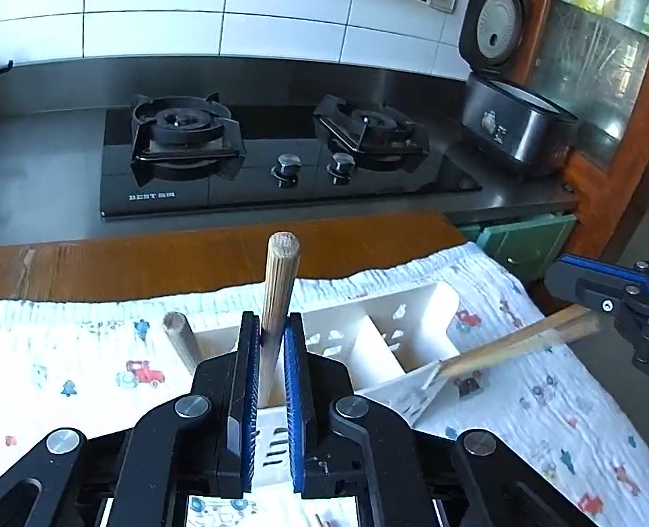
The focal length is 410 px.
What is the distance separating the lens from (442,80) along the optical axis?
118.0cm

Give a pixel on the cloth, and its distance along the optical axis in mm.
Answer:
(12,392), 287 mm

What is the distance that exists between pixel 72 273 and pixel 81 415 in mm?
194

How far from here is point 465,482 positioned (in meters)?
0.062

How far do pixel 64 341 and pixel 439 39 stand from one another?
1236 millimetres

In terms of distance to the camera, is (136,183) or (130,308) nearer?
(130,308)

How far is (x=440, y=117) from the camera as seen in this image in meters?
1.216

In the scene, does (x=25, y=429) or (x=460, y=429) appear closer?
(x=25, y=429)

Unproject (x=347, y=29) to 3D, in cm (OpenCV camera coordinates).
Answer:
(7.6, -61.2, 97.4)

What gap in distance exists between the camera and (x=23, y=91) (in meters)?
0.694

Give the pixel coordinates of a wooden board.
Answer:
(160, 261)

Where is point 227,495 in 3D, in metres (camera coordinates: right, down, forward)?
(-0.017, 0.044, 0.068)

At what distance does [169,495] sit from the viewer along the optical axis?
53 millimetres

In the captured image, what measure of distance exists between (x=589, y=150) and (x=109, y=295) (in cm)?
120.1

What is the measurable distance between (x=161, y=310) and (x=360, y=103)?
770 millimetres

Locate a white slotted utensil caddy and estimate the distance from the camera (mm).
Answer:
(402, 325), 322 mm

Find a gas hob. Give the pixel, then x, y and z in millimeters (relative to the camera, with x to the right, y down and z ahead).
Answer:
[281,156], at (-74, -187, 709)

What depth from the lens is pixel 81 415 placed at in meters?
0.298

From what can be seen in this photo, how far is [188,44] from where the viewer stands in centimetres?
83.7

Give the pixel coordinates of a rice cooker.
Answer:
(510, 109)

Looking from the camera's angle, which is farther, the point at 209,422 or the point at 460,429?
the point at 460,429

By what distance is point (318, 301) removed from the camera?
0.475 m

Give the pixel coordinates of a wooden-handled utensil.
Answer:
(279, 298)
